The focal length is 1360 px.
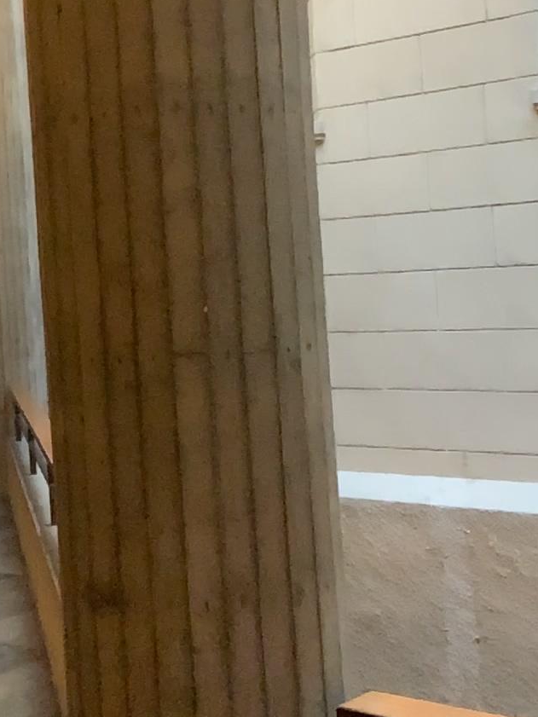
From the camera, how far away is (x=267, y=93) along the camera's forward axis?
2386 millimetres

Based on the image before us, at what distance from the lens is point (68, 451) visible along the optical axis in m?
2.49

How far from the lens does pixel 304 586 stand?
8.15 ft

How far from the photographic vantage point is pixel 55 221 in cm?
241

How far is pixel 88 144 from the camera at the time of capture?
2380mm

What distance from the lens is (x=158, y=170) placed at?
234cm

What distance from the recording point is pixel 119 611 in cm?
244

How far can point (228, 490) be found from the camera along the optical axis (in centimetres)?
239

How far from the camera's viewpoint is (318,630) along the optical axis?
2553 millimetres
